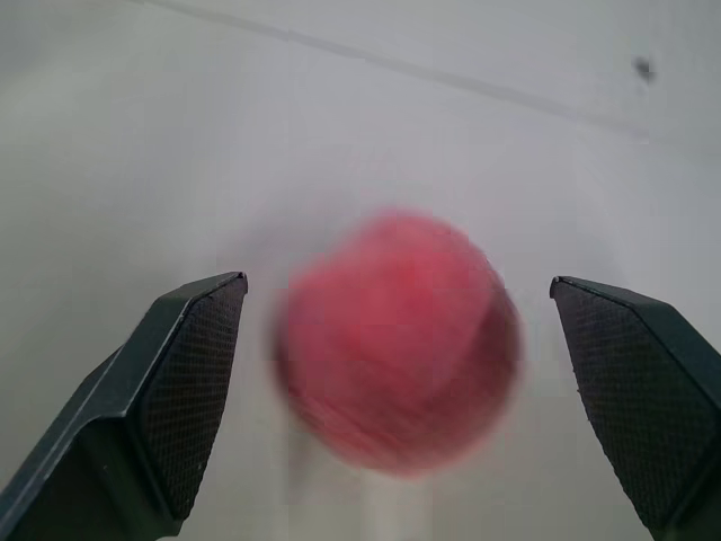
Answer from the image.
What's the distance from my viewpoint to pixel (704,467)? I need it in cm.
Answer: roughly 6.1 centimeters
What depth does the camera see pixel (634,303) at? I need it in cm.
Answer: roughly 7.5 centimeters
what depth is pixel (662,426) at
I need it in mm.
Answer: roughly 65 millimeters
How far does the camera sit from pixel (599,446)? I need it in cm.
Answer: roughly 8.1 centimeters
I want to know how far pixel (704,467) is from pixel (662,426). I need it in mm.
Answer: roughly 7 millimeters
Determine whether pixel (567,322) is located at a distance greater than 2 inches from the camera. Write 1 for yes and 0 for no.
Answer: 1
